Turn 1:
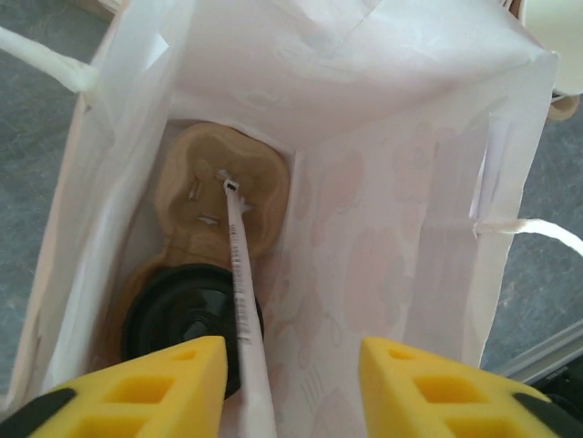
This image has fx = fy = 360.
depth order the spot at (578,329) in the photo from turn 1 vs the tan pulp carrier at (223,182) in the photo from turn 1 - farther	The spot at (578,329) in the photo from turn 1
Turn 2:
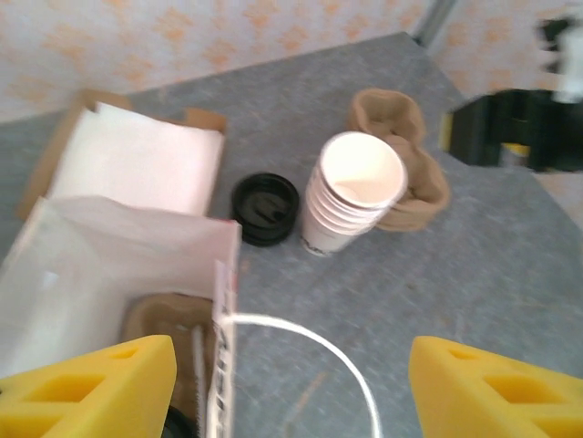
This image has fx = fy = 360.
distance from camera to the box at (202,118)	52.4 centimetres
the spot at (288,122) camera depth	60.9 centimetres
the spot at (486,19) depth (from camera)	69.1 centimetres
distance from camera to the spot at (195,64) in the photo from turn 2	60.0 centimetres
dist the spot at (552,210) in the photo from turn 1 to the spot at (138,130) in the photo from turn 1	57.4 centimetres
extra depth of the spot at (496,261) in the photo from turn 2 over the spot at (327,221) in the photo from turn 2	16.2 centimetres
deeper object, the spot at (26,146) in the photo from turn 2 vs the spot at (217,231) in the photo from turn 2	The spot at (26,146) in the photo from turn 2
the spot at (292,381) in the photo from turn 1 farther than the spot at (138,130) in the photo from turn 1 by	7.9 centimetres
